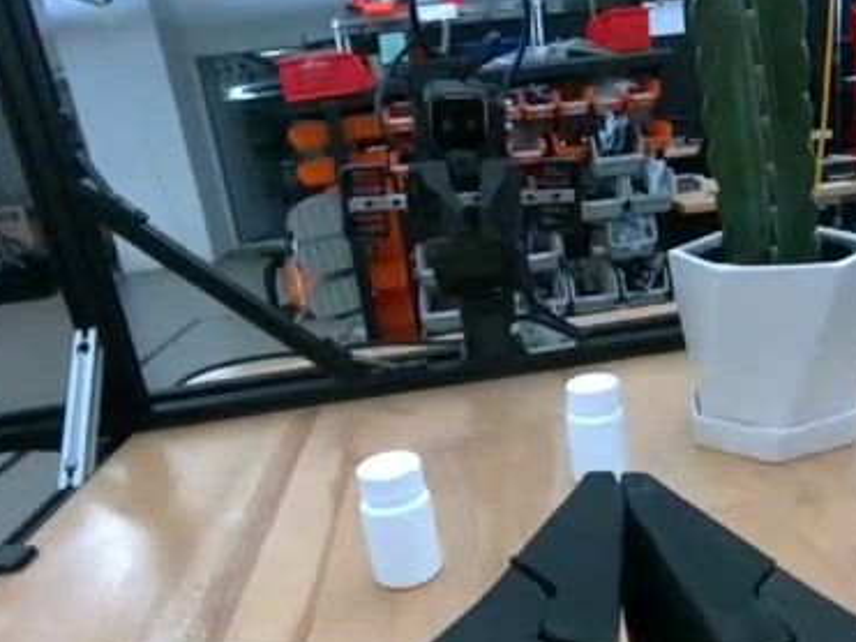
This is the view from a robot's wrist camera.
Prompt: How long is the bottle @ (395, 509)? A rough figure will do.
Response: Looks like 8cm.

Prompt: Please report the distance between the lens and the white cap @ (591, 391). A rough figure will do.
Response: Approximately 50cm.

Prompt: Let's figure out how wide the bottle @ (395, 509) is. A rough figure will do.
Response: About 4cm, judging by the image.

